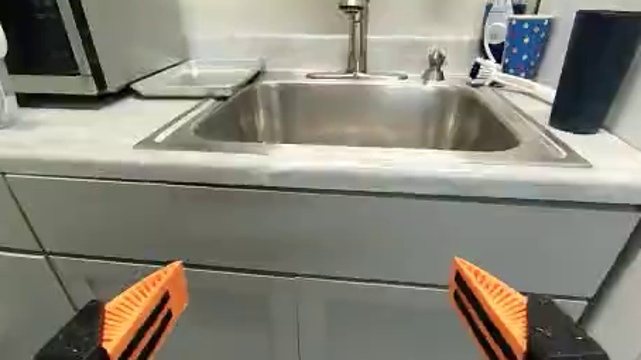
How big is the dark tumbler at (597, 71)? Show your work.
True size: about 16.6 cm
Edges: (581, 133), (614, 12)
Size in pixels = sqrt((614 - 581)^2 + (133 - 12)^2) = 125 px
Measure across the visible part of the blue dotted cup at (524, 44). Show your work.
True size: about 7.8 cm
Edges: (506, 42), (544, 48)
Size in pixels = sqrt((544 - 506)^2 + (48 - 42)^2) = 38 px
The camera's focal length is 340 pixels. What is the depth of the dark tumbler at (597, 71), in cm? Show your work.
Distance = focal length * true size / size in pixels = 340 * 16.6 / 125 = 45.2 cm
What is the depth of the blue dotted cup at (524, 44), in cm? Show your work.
Distance = focal length * true size / size in pixels = 340 * 7.8 / 38 = 69.8 cm
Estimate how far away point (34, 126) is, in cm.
57.9
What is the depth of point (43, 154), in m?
0.491
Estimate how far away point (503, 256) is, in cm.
48.6
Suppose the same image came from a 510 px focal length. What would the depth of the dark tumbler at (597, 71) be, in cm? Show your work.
Distance = focal length * true size / size in pixels = 510 * 16.6 / 125 = 67.7 cm
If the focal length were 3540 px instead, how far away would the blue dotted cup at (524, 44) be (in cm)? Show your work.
Distance = focal length * true size / size in pixels = 3540 * 7.8 / 38 = 726.6 cm
